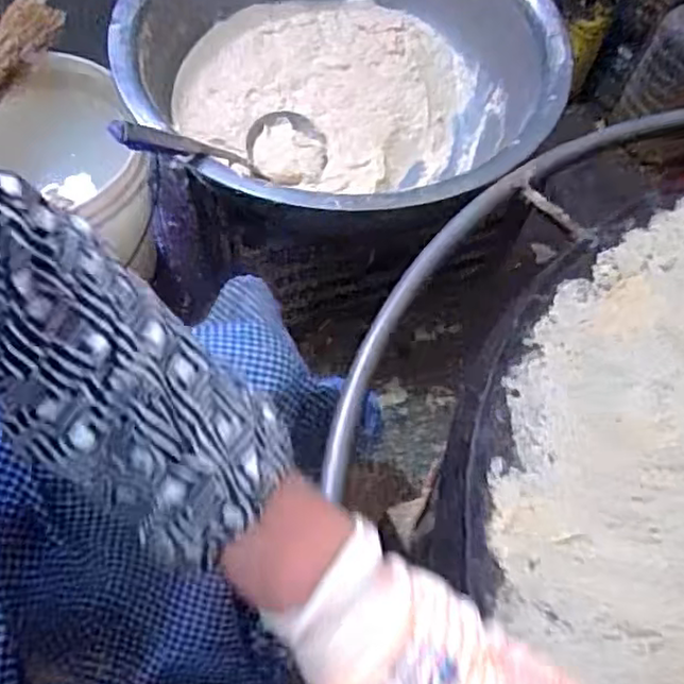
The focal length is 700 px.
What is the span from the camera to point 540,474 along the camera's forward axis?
43.2 cm

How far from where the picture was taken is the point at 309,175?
867 millimetres

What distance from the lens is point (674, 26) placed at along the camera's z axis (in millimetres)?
1130

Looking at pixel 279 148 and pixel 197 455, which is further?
pixel 279 148

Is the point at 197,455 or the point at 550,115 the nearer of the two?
the point at 197,455

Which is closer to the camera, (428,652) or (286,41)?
(428,652)

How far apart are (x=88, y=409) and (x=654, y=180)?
587 millimetres

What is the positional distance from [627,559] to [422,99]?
27.33 inches

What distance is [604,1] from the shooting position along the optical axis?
3.790 ft

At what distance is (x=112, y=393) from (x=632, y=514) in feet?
1.024

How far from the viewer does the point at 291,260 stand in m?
0.895

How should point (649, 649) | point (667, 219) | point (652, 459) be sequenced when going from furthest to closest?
point (667, 219) > point (652, 459) > point (649, 649)

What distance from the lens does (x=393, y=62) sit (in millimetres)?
964

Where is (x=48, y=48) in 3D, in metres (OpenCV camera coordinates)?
(-0.339, -0.338, 0.772)

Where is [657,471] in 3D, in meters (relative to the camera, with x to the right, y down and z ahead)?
(0.191, 0.078, 0.439)

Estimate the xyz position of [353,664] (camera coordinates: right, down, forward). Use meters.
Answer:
(0.004, 0.148, 0.326)

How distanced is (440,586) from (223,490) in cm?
13.1

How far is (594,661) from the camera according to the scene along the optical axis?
386 mm

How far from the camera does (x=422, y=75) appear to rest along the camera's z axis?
3.141 ft

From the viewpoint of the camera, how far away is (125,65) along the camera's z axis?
799mm

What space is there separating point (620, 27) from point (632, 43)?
53mm

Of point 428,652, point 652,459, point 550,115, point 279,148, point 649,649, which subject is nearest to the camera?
point 428,652

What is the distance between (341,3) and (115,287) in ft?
2.739
